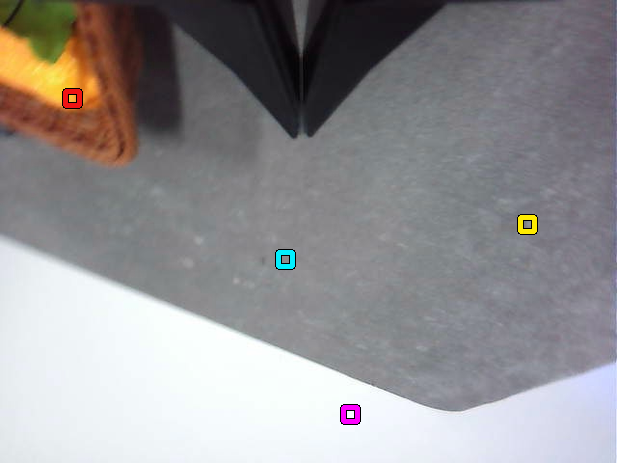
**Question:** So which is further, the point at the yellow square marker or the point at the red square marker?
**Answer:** It's the point at the yellow square marker.

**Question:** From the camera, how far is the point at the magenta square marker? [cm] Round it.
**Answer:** Looks like 71 centimetres.

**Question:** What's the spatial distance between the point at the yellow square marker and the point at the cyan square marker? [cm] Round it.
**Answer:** 24 centimetres

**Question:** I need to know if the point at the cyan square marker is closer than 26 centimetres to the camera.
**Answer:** nope

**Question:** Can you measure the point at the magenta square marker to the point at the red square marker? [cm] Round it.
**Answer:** roughly 62 centimetres

